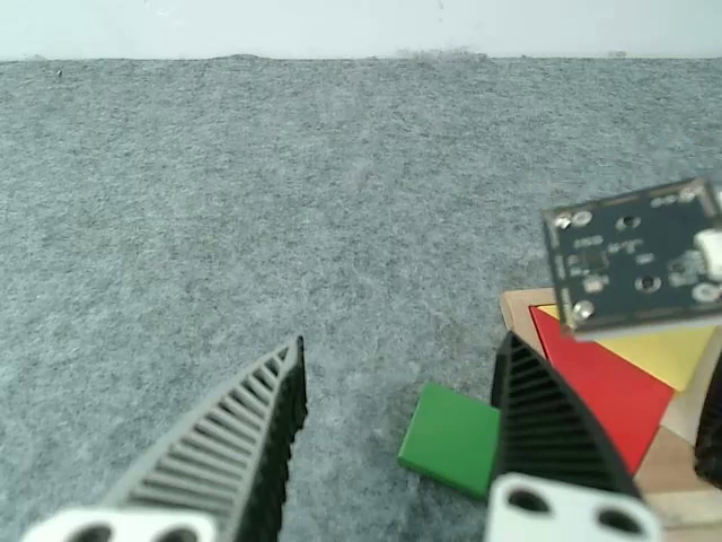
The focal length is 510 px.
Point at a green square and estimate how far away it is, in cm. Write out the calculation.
Position in the image: (451, 438)
Endpoints: (438, 481), (470, 398)
Apparent size = √((470 − 438)² + (481 − 398)²) = 89 px
True size ≈ 3.3 cm
Distance from the camera = focal length × true size / apparent size = 510 × 3.3 / 89 = 18.9 cm
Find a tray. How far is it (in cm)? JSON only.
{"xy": [522, 307], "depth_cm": 22.1}
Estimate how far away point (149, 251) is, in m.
0.243
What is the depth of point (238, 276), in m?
0.229
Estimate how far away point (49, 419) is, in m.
0.193
